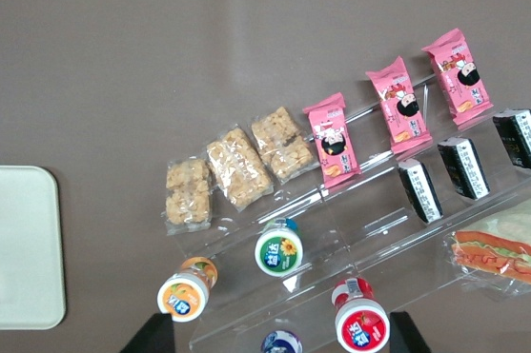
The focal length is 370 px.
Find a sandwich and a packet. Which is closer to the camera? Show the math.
Sandwich: at (523, 242), depth ≈ 35.6 cm
Packet: at (455, 70), depth ≈ 50.0 cm
Depths: 35.6 < 50.0
Answer: sandwich
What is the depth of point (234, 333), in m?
0.497
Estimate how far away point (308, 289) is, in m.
0.605
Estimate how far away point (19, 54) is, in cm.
54.8
